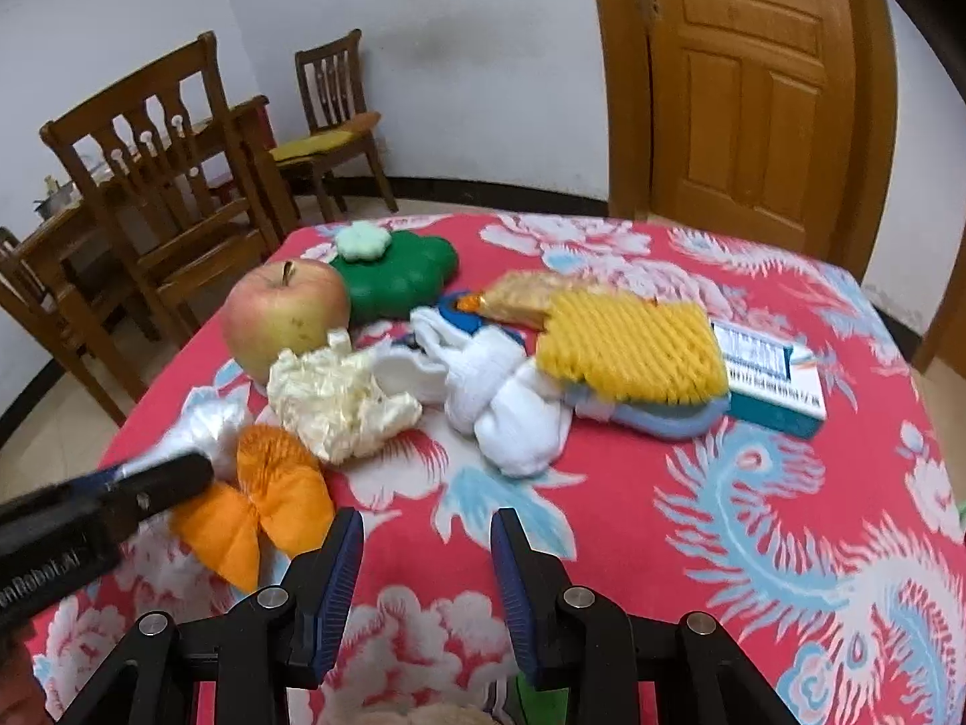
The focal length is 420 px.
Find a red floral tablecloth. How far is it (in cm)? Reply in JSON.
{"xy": [673, 490], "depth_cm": 14.4}
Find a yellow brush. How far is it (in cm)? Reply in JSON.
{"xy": [633, 349], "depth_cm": 15.0}
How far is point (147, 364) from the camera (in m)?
1.428
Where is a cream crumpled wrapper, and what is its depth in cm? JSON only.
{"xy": [338, 403], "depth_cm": 15.5}
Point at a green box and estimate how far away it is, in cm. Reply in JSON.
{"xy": [404, 270], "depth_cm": 24.6}
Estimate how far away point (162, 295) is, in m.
0.819
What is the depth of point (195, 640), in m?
0.065
